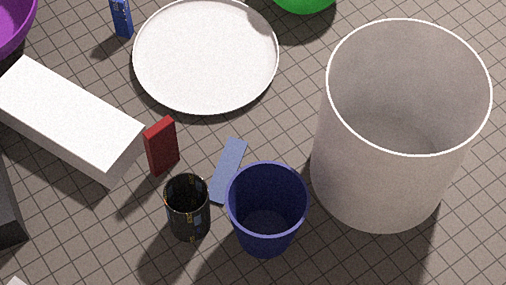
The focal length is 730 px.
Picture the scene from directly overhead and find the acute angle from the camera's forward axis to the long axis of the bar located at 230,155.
approx. 17°
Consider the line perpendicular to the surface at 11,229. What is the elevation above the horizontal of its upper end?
approx. 0°
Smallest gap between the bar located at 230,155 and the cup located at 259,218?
approx. 22mm
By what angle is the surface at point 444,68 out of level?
approx. 90°
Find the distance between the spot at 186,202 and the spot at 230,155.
approx. 68mm
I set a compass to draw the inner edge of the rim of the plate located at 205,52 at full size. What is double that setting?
approx. 153mm
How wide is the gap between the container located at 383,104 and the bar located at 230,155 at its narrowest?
approx. 65mm
